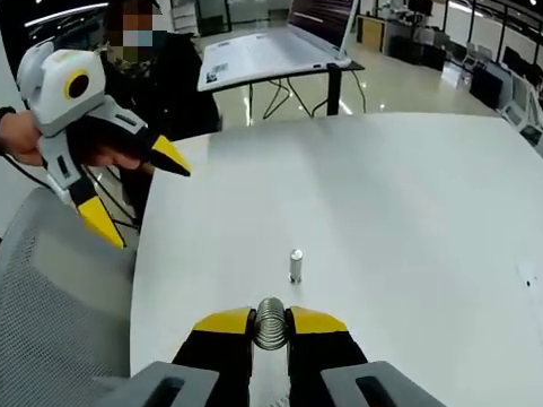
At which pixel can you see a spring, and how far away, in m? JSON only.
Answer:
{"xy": [271, 323], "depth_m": 0.103}

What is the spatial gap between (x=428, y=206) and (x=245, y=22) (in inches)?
228.87

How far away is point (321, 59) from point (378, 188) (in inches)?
9.35

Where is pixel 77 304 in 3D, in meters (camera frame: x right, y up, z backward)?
(-0.228, -0.119, -0.193)

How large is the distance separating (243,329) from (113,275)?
264 millimetres

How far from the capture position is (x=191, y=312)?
0.794ft

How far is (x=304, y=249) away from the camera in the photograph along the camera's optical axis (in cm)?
29.0

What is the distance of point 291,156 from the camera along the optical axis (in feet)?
1.354

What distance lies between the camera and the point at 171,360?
20.2cm

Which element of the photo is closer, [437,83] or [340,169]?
[340,169]

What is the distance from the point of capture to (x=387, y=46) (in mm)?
3558

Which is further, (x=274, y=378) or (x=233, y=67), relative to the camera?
(x=233, y=67)

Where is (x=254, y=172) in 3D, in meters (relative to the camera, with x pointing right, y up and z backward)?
(-0.028, 0.051, -0.391)

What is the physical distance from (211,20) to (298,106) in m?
4.270

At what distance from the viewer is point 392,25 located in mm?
3235

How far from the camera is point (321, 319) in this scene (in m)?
0.092

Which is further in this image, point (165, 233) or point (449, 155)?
point (449, 155)

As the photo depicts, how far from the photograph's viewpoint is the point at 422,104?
2.251 meters
